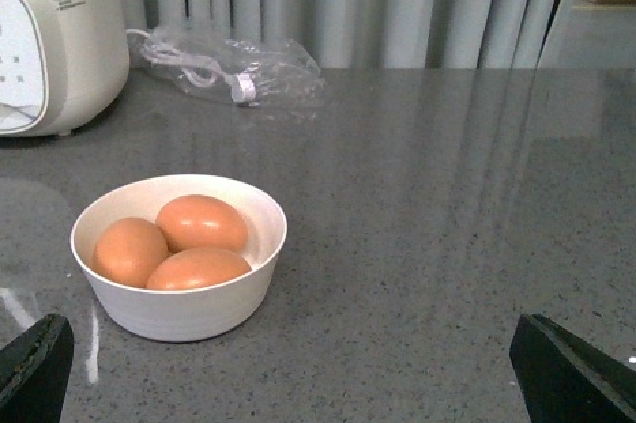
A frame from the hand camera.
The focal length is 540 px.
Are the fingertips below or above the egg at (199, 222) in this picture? Below
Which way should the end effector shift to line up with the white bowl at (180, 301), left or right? Left
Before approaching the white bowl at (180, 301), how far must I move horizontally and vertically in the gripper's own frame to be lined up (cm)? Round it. Left: 4 centimetres / down: 10 centimetres
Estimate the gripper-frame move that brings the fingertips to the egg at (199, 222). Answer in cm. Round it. Left: 3 centimetres / down: 10 centimetres / forward: 19 centimetres
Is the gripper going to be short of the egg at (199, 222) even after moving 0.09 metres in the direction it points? Yes
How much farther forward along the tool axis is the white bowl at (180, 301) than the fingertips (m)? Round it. 0.12 metres
